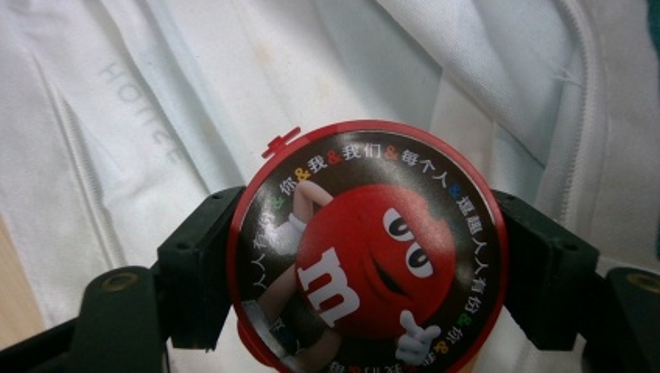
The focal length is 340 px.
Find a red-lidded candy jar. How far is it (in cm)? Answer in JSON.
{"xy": [369, 247], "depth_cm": 6.5}
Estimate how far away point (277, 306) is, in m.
0.068
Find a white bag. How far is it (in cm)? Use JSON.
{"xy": [142, 109], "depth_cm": 15.0}
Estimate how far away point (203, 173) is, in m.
0.155
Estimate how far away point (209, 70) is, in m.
0.168
